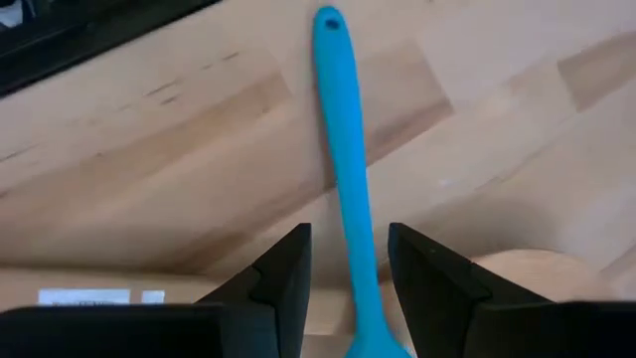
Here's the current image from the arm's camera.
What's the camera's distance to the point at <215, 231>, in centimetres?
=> 13.5 centimetres.
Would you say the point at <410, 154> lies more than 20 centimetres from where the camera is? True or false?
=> False.
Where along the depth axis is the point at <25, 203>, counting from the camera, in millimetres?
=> 119 millimetres.
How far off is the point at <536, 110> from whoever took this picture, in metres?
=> 0.174 metres.
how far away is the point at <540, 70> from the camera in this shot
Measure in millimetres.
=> 175 millimetres.
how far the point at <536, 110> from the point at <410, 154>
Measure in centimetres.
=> 8.0 centimetres.
